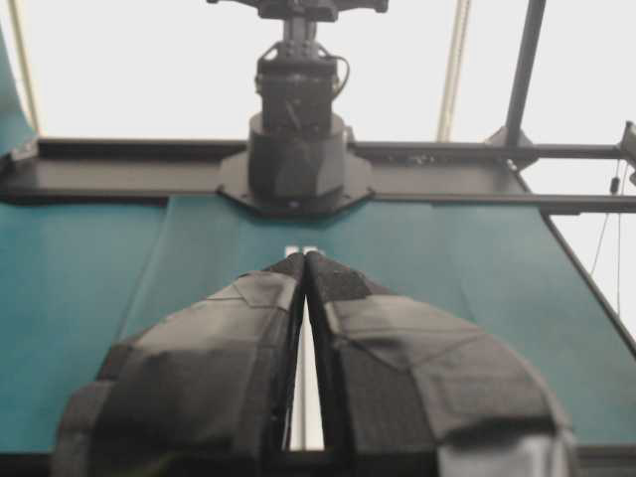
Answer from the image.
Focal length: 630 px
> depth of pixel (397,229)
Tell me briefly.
Roughly 66.5 cm from the viewpoint.
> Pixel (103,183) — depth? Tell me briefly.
I'd say 75.6 cm.
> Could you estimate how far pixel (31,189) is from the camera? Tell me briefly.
Pixel (31,189) sits about 72.4 cm away.
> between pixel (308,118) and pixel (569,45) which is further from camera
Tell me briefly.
That's pixel (569,45).
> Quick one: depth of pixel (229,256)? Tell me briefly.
I'd estimate 61.4 cm.
